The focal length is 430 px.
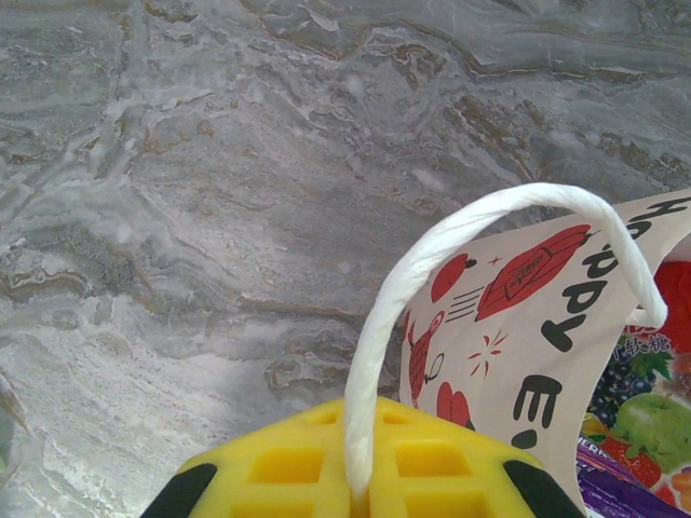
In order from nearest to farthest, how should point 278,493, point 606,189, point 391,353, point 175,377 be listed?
point 278,493, point 175,377, point 391,353, point 606,189

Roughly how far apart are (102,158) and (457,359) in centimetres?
32.1

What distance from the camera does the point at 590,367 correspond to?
0.333 feet

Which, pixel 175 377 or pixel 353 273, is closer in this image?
pixel 175 377

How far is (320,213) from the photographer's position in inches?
14.29

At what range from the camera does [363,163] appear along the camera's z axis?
0.378m

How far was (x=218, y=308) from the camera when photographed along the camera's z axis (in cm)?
33.4

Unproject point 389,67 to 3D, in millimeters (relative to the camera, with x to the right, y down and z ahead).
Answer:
(37, -183, 402)

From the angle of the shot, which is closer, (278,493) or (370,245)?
(278,493)

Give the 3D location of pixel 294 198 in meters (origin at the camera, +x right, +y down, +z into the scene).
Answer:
(-0.048, -0.052, 0.362)

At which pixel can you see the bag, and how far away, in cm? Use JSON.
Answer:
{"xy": [545, 324], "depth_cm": 12.7}

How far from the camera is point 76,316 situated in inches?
12.40

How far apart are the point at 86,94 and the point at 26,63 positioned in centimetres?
5.3

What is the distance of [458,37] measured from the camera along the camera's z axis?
1.386ft

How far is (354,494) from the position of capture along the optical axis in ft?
0.199

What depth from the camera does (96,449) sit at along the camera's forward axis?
301 millimetres
